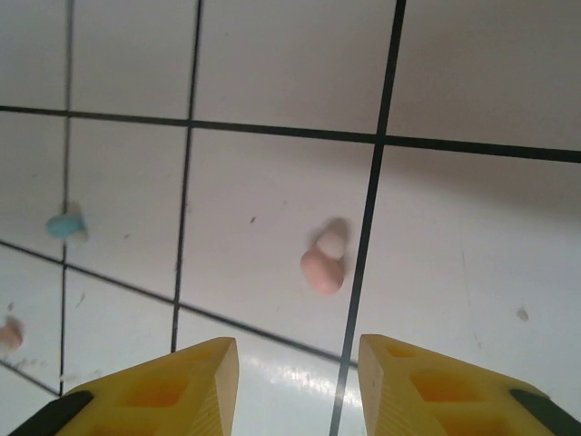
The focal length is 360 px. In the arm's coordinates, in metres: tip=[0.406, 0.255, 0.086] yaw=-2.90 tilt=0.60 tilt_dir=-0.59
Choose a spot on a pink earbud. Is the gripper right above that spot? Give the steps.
Pink earbud: at (322, 267)
Where the gripper would land: (364, 294)
Gap right in the picture ≈ -0.014 m
Gap up in the picture ≈ 0.013 m
Picture right, in the arm's axes = (cos(yaw), sin(yaw)) = (cos(-2.90), sin(-2.90)) = (-0.971, -0.239)
Picture up, in the arm's axes = (-sin(yaw), cos(yaw)) = (0.239, -0.971)
Move = gap right × picture right + gap up × picture up = -0.014 × (-0.971, -0.239) + 0.013 × (0.239, -0.971) = (0.017, -0.009) m
New position = tip + move = (0.406, 0.255) + (0.017, -0.009) = (0.423, 0.246) m
Distance to move = √(0.017² + (-0.009)²) = 0.019 m
Lined up (within 0.02 m)? 0.019 < 0.02, so yes
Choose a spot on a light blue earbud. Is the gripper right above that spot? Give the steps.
Light blue earbud: at (64, 224)
Where the gripper would land: (364, 294)
Gap right in the picture ≈ -0.185 m
Gap up in the picture ≈ 0.032 m
Picture right, in the arm's axes = (cos(yaw), sin(yaw)) = (cos(-2.90), sin(-2.90)) = (-0.971, -0.239)
Picture up, in the arm's axes = (-sin(yaw), cos(yaw)) = (0.239, -0.971)
Move = gap right × picture right + gap up × picture up = -0.185 × (-0.971, -0.239) + 0.032 × (0.239, -0.971) = (0.187, 0.013) m
New position = tip + move = (0.406, 0.255) + (0.187, 0.013) = (0.593, 0.268) m
Distance to move = √(0.187² + 0.013²) = 0.187 m
Lined up (within 0.02 m)? 0.187 ≥ 0.02, so no
